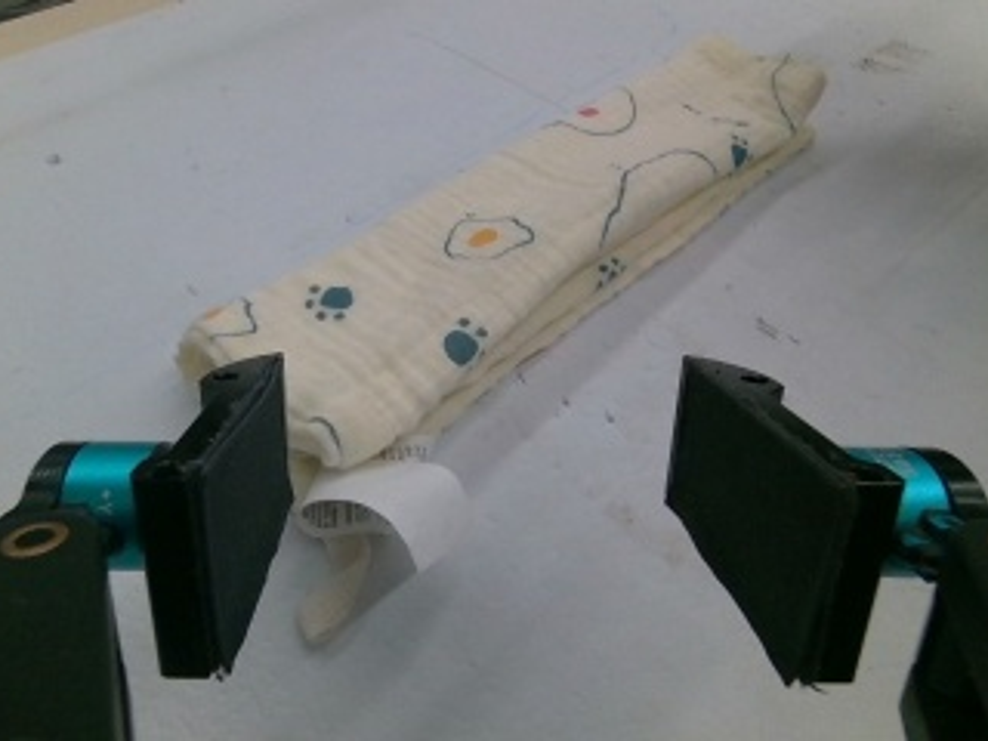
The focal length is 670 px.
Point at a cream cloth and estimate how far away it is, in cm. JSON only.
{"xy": [418, 313], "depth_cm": 19.5}
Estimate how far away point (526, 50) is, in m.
0.350
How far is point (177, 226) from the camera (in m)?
0.253
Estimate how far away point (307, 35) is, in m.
0.349
